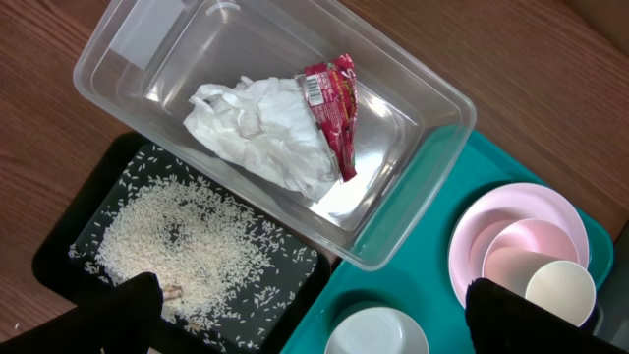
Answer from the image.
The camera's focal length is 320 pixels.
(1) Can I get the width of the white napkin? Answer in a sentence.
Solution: That'd be about 15.2 cm.
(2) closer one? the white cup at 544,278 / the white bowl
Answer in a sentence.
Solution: The white cup is closer.
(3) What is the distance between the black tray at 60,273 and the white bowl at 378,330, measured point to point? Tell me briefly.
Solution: Somewhere around 37.7 cm.
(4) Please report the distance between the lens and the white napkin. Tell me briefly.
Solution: 33.9 cm or so.
